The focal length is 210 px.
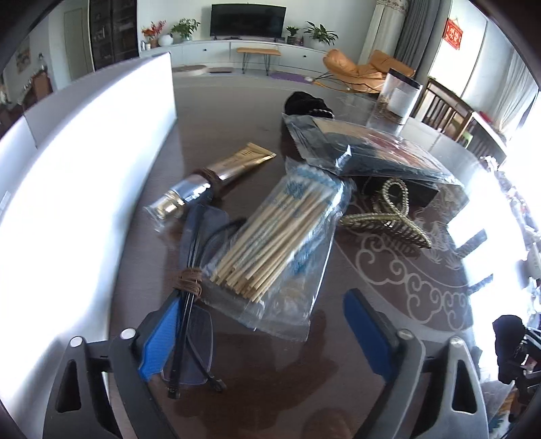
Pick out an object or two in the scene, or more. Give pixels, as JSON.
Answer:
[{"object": "glasses", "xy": [189, 324]}]

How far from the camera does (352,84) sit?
1.35m

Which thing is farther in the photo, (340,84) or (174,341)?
(340,84)

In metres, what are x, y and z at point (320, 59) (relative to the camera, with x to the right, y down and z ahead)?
(0.656, -2.110, 1.795)

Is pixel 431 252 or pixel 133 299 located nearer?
pixel 133 299

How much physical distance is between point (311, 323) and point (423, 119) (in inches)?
106.47

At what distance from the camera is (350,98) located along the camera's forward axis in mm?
375

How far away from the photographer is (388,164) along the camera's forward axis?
0.15 meters

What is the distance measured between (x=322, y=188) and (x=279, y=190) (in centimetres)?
3.3

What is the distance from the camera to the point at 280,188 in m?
0.15

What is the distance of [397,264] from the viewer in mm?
157

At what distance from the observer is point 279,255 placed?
0.12m

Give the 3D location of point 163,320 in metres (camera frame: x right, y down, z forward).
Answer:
(-0.047, 0.040, 0.082)

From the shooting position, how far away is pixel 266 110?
269mm

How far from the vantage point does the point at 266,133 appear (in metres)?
0.23

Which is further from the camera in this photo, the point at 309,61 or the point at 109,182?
the point at 309,61

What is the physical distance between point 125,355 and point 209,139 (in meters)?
0.22

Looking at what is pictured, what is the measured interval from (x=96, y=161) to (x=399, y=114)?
51.4 cm
